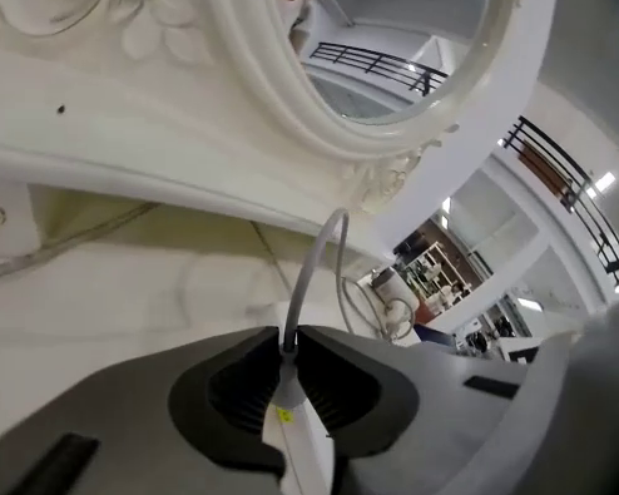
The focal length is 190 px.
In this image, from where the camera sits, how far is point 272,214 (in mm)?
132

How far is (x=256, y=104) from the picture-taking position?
0.149 metres

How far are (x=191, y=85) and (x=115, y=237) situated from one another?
0.144 metres

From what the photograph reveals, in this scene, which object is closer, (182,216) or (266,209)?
(266,209)

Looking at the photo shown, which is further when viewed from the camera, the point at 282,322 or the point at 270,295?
the point at 270,295

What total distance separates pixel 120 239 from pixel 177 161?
91 mm

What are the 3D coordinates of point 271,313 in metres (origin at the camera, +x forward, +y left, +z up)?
(0.158, 0.032, -0.058)

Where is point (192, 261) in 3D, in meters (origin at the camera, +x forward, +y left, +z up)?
(0.156, 0.108, -0.015)

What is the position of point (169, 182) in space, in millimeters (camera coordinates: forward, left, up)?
(74, 67, 31)

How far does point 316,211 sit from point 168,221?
158 millimetres

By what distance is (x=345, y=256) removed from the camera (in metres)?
0.358

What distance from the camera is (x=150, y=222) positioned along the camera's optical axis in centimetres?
13.8

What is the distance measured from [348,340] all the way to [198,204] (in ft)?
0.345

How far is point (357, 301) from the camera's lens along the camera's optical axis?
1.191ft

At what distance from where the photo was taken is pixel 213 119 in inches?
5.56

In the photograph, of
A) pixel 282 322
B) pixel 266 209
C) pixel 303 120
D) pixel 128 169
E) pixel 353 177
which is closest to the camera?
pixel 128 169

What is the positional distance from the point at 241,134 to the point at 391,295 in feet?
1.399

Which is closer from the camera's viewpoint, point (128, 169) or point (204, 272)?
point (128, 169)

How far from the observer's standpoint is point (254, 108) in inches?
5.99

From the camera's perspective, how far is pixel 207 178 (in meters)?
0.094

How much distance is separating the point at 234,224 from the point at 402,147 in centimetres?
32.3

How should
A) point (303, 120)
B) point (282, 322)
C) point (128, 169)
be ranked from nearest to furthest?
point (128, 169)
point (282, 322)
point (303, 120)

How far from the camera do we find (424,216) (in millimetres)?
917
